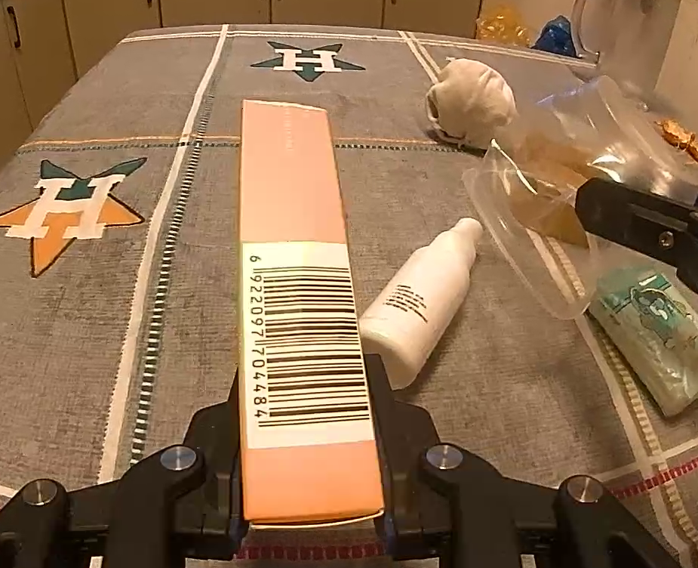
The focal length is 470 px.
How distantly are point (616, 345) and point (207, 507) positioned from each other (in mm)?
195

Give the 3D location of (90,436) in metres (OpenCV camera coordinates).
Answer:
(-0.091, 0.057, 0.142)

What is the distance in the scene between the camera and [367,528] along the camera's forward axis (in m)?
0.136

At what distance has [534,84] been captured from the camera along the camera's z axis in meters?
0.428

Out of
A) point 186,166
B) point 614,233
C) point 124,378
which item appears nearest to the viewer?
point 614,233

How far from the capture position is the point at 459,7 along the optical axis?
1.305 m

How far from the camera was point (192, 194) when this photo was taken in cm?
24.5

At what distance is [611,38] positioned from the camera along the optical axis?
0.411 meters

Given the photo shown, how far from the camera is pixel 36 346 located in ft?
0.533

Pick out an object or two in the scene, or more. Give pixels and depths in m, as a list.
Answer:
- green packet (655,335): 0.177 m
- white bottle (421,305): 0.168 m
- long orange box (296,260): 0.095 m

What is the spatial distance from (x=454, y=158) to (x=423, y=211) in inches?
2.69

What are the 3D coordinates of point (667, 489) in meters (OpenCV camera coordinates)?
(0.134, 0.088, 0.146)

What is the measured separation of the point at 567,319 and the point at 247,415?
178 mm

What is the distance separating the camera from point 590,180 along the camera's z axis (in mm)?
136

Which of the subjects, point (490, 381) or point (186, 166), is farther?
point (186, 166)

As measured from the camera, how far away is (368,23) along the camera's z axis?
1.341 m

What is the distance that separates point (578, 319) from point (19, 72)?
1.427m

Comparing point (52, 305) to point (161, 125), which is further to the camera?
point (161, 125)
